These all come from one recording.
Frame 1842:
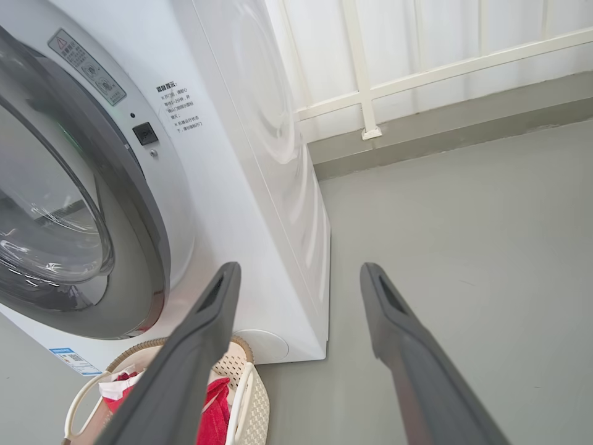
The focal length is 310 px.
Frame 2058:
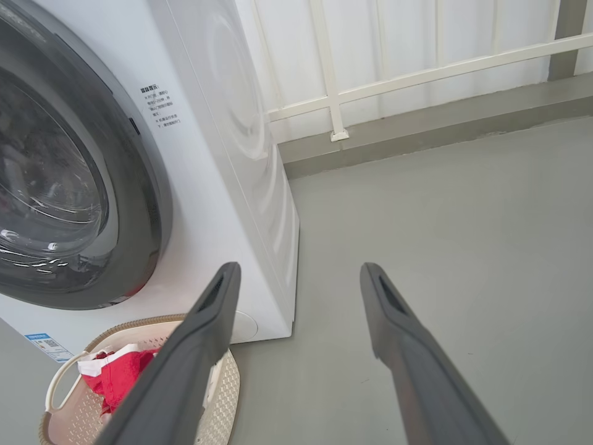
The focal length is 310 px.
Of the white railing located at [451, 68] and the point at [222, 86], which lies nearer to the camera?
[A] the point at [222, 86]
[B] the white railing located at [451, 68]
A
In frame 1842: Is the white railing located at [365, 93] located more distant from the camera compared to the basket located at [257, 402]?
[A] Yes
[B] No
A
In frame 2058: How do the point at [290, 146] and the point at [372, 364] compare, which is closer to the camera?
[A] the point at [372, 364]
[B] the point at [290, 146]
A
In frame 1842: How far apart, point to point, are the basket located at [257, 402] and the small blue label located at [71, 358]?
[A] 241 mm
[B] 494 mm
B
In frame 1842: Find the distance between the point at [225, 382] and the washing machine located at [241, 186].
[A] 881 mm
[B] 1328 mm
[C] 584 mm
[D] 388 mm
D
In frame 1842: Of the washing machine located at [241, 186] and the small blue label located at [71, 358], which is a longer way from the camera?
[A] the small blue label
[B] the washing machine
A
